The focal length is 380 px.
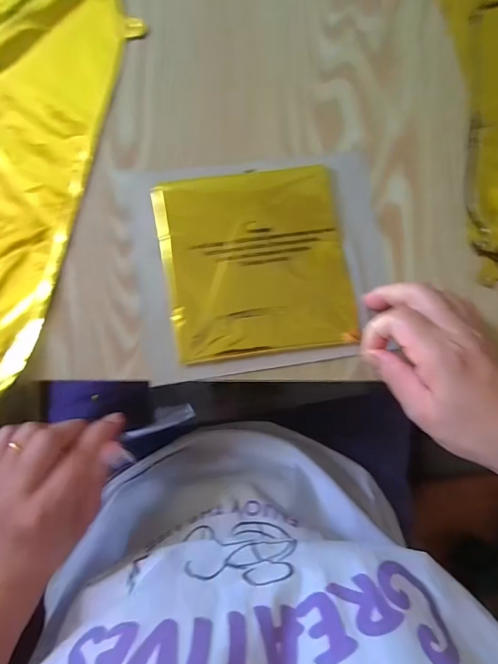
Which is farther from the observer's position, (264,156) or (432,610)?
(264,156)

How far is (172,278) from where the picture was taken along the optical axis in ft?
0.943

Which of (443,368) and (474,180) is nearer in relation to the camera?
(443,368)

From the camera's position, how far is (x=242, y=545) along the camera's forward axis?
247 millimetres

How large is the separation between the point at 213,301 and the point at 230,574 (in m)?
0.177

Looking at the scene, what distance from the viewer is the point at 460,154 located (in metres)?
0.320

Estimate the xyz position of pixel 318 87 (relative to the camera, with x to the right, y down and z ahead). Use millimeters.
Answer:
(58, -203, 318)

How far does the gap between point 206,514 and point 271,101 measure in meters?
0.345

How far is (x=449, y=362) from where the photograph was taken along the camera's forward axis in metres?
0.222

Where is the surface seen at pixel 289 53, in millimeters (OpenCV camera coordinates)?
(34, -236, 324)

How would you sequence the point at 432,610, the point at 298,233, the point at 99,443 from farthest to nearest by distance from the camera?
1. the point at 298,233
2. the point at 99,443
3. the point at 432,610

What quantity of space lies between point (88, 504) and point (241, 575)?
119 mm

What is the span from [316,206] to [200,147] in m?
0.106

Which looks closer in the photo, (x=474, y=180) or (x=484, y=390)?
(x=484, y=390)

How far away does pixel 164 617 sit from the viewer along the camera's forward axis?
0.191 metres

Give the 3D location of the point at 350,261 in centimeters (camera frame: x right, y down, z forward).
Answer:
(8.0, -5.6, 30.1)

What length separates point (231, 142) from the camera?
313mm

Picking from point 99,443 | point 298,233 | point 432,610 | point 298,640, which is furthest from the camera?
point 298,233

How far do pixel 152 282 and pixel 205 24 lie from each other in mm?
228

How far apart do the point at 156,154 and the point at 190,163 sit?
1.06 inches

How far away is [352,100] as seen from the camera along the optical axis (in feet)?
1.049

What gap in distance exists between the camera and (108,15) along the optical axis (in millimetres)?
312

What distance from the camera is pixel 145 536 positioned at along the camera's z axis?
1.026 feet
